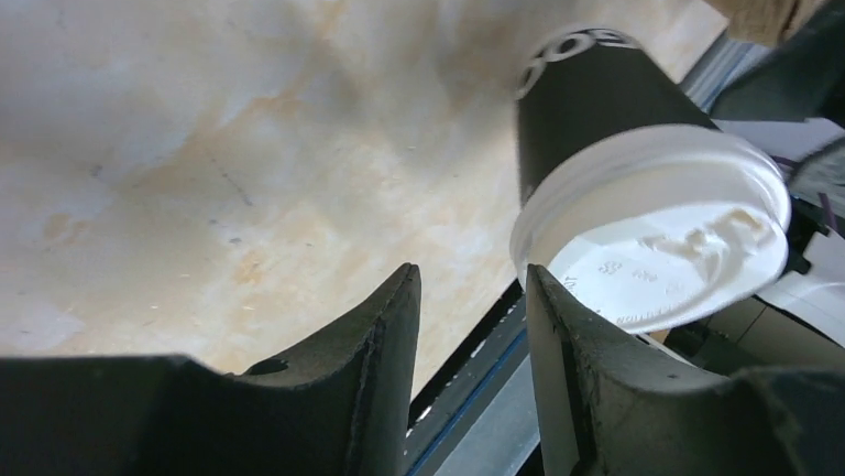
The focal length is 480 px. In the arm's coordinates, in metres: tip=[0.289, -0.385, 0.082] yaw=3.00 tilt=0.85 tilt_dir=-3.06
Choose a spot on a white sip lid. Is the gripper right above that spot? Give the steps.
White sip lid: pixel (654, 218)
Spot straight below the gripper: (346, 189)
Gap right in the picture ≈ 0.033 m
Gap up in the picture ≈ 0.024 m (measured in the arm's xy plane; from this camera angle, the point appears below the landing spot)
Picture right, in the arm's axes = (cos(yaw), sin(yaw)) = (cos(3.00), sin(3.00)) = (-0.990, 0.141)
Picture up, in the arm's axes = (-sin(yaw), cos(yaw)) = (-0.141, -0.990)
Move = gap right × picture right + gap up × picture up = 0.033 × (-0.990, 0.141) + 0.024 × (-0.141, -0.990) = (-0.036, -0.019) m
New position = tip + move = (0.289, -0.385) + (-0.036, -0.019) = (0.253, -0.404) m
Length of the move = √((-0.036)² + (-0.019)²) = 0.041 m
Lined up (within 0.02 m)? 0.041 ≥ 0.02, so no
